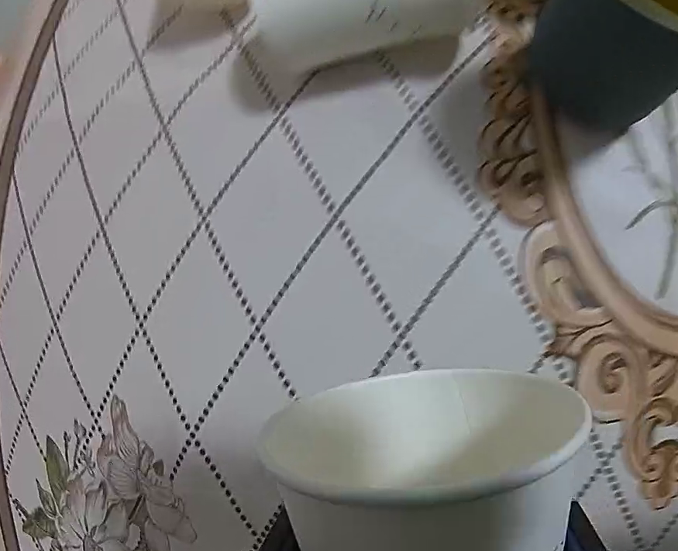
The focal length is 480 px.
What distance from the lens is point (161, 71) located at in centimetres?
25.4

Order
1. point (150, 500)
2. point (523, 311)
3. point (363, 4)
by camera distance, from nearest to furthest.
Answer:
point (363, 4), point (523, 311), point (150, 500)

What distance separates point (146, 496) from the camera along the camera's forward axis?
0.23 meters

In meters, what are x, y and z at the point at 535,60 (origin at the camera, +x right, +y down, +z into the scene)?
(0.085, -0.107, 0.196)

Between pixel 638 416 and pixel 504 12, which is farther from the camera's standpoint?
pixel 504 12

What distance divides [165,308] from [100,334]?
0.154 feet

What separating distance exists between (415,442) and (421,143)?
0.15 meters

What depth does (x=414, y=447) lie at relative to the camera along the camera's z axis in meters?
0.12

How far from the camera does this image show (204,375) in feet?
0.75

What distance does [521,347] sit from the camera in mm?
202

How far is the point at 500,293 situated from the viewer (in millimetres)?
206

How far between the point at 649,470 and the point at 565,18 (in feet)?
0.69

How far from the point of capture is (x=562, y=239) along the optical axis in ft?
0.67

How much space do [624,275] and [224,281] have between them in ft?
0.63

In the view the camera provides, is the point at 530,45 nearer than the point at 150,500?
Yes

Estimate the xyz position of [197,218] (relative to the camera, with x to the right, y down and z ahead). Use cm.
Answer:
(-7.2, -3.1, 23.7)

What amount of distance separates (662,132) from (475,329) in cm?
14.7

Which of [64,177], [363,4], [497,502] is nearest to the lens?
[497,502]

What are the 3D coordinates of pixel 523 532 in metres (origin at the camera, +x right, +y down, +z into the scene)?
(0.031, 0.043, 0.068)

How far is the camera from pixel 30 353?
254 mm

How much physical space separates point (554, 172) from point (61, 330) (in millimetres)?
279

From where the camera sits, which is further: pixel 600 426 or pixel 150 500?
pixel 150 500

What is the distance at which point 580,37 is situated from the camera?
145 mm
